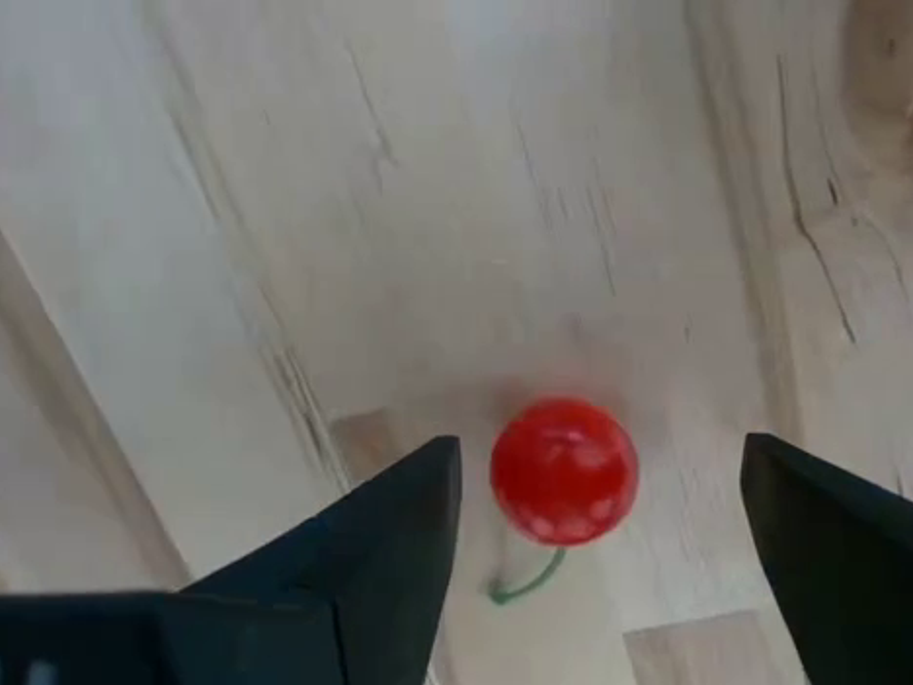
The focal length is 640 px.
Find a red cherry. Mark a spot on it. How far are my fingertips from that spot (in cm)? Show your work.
Where the fingertips would meet: at (612, 461), depth ≈ 10.9 cm
Red cherry: at (562, 457), depth ≈ 10.4 cm
Forward = object depth − fingertip depth = 10.4 − 10.9 = -0.5 cm
Right of the fingertips ≈ -0.9 cm
Down from the fingertips ≈ -0.1 cm
Straight-line distance = √(forward² + right² + down²) = √((-0.5)² + (-0.9)² + (-0.1)²) = 1.0 cm
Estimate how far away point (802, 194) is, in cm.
10.4
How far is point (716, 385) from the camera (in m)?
0.116
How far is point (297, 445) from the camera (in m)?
0.124
